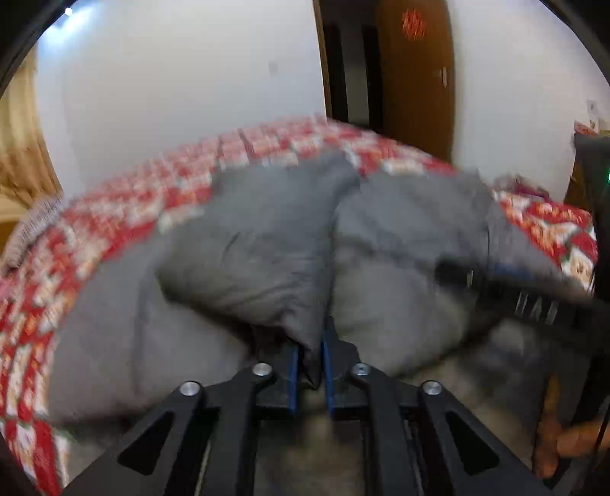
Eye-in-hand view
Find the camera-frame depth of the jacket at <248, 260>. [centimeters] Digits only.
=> 12.6
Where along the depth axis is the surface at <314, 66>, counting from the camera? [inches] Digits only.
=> 57.8
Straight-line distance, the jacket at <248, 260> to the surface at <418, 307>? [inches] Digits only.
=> 4.1
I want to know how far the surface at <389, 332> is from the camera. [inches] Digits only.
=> 4.7
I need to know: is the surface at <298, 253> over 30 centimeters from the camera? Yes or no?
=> no
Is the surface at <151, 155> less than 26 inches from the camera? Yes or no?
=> no
